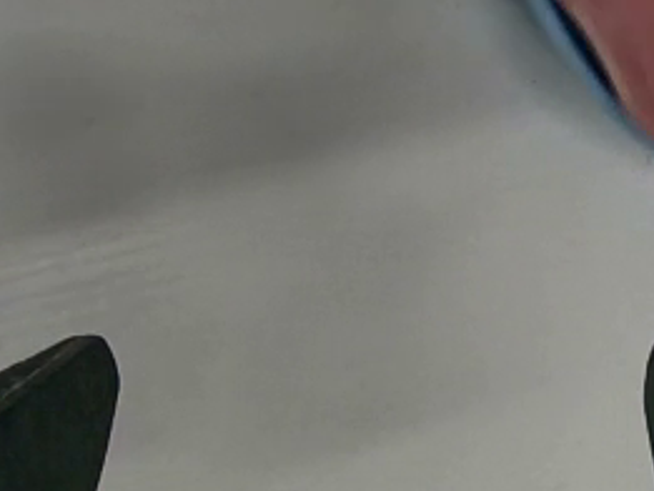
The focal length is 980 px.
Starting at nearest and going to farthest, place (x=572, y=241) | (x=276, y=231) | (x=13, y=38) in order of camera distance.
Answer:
(x=13, y=38) → (x=276, y=231) → (x=572, y=241)

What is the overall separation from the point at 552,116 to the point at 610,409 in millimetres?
92

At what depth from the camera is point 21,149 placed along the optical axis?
0.197 m

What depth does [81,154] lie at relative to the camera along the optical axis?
201 mm

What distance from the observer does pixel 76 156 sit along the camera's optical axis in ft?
0.660

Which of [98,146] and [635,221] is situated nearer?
[98,146]

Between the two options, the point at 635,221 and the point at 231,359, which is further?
the point at 635,221

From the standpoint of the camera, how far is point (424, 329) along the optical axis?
244mm

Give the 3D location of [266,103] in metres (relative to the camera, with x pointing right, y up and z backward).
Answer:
(-0.012, 0.030, -0.211)

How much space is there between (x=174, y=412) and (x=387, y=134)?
0.080 metres

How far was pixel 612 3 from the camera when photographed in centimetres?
19.8

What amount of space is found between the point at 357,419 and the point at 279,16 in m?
0.102

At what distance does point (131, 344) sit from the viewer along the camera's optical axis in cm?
21.9

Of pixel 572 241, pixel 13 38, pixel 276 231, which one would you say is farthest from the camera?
pixel 572 241

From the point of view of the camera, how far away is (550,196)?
0.800ft

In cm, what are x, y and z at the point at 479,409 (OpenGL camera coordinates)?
(4.1, -4.4, -25.9)

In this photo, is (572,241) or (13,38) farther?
(572,241)

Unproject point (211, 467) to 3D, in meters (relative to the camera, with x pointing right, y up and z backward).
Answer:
(-0.027, -0.053, -0.236)

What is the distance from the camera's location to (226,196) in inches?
8.45

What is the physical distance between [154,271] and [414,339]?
0.068m

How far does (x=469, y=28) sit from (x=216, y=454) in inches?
4.56

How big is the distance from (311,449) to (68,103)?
0.103 meters

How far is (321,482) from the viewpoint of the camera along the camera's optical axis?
0.249 metres
